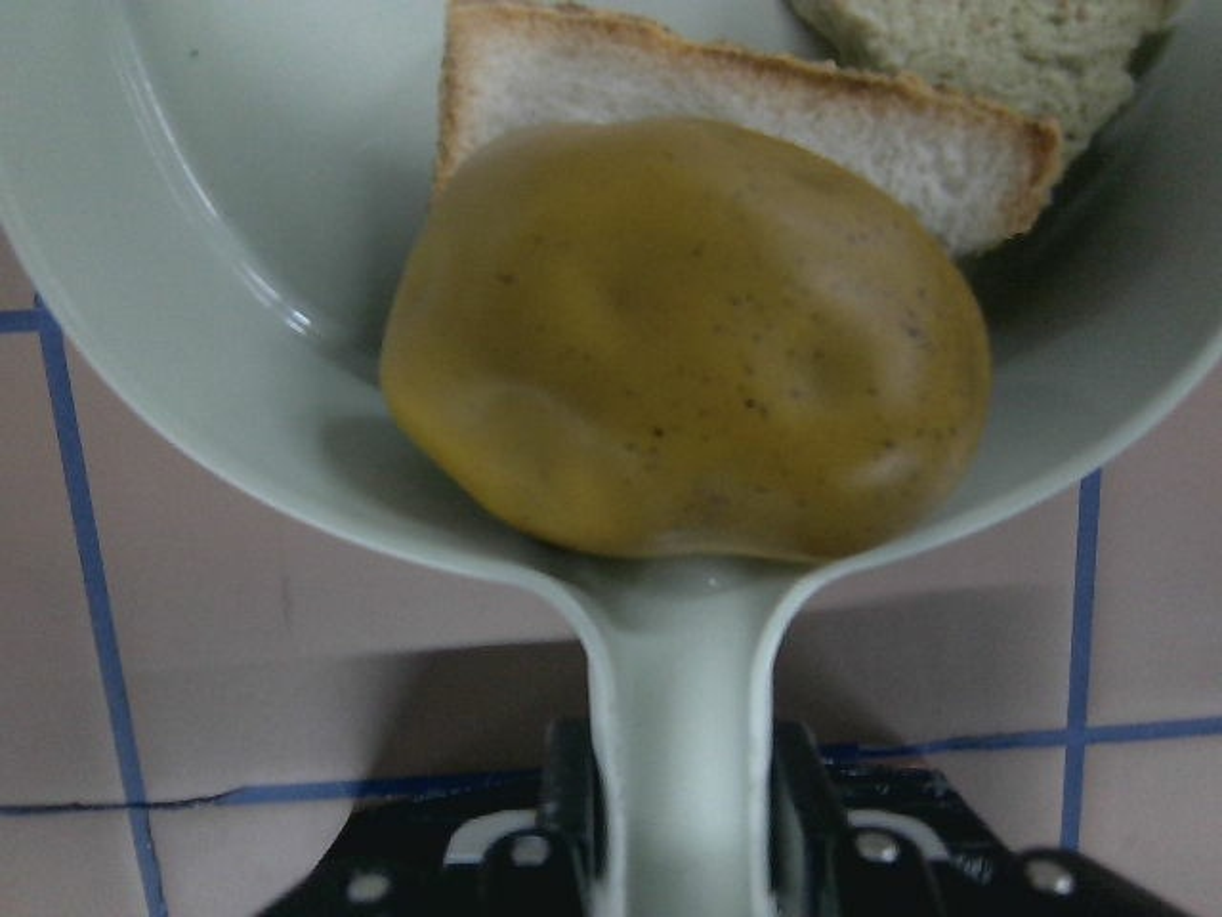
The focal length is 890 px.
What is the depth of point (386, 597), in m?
0.427
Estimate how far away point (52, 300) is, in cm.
12.7
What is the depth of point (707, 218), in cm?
11.4
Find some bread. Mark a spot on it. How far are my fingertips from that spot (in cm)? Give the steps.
Where the fingertips would meet: pixel (680, 778), depth ≈ 16.0 cm
Bread: pixel (974, 163), depth ≈ 16.0 cm
Ahead = object depth − fingertip depth = 16.0 − 16.0 = 0.0 cm
Right of the fingertips ≈ 5.3 cm
Down from the fingertips ≈ -11.1 cm
Straight-line distance = √(ahead² + right² + down²) = √(0.0² + 5.3² + (-11.1)²) = 12.3 cm
